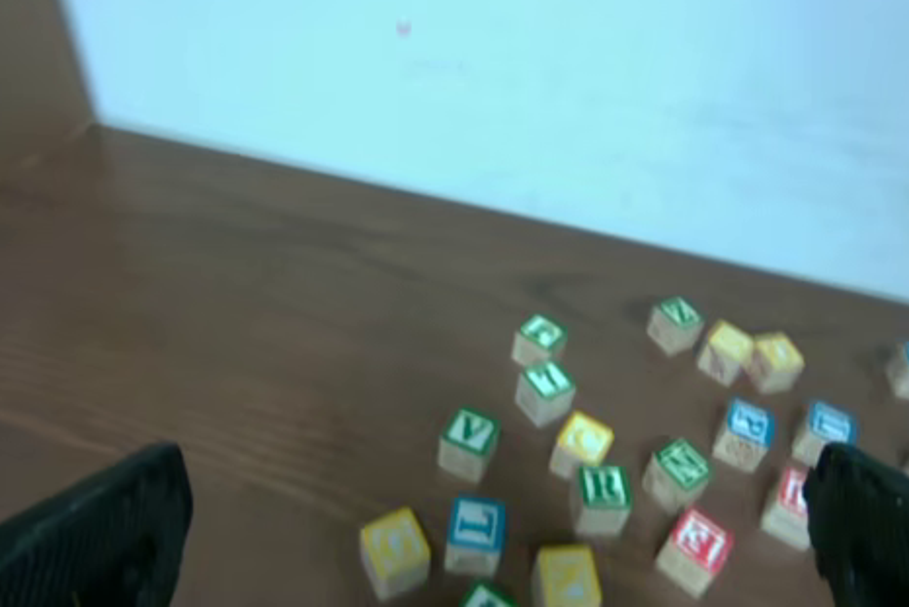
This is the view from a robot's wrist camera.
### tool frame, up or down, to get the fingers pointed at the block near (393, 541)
down

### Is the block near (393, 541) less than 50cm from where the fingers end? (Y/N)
Y

